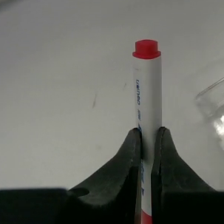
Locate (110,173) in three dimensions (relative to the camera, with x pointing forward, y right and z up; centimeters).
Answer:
(9.3, 0.0, -1.9)

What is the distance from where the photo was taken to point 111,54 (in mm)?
337

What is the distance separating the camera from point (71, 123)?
1.153ft

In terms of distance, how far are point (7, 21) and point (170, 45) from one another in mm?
246

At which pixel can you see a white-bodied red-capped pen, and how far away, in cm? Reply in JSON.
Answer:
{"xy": [146, 86], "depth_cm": 12.6}

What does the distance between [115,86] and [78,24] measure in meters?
0.098

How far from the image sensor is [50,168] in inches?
14.07

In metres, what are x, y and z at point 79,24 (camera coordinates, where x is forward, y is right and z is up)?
(0.366, -0.039, 0.108)

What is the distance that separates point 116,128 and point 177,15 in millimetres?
138

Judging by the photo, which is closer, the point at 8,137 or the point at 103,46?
the point at 103,46

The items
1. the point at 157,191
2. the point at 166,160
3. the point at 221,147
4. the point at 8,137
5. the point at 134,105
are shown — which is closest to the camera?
the point at 157,191

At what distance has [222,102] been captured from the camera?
0.270 metres

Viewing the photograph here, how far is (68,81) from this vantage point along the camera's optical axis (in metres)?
0.361

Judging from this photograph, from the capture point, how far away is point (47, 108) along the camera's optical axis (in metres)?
0.371

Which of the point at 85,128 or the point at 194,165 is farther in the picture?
the point at 85,128

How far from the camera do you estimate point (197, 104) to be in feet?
0.923

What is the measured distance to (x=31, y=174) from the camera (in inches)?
14.55

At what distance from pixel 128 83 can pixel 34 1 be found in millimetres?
189
